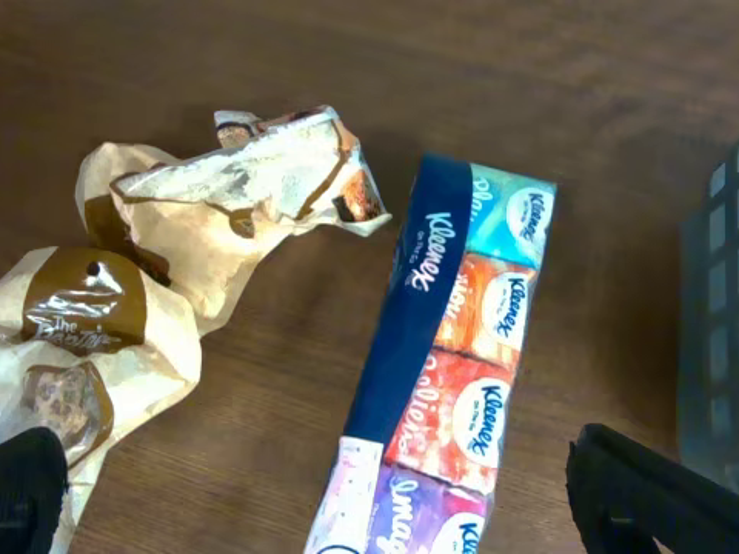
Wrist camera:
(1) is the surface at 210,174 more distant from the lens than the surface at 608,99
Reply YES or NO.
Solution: NO
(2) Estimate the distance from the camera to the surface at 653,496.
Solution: around 0.076 metres
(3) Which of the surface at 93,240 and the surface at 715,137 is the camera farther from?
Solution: the surface at 715,137
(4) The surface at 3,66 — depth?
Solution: around 0.348 metres
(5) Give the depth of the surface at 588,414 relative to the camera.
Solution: around 0.285 metres
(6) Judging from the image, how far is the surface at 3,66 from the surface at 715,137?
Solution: around 0.521 metres
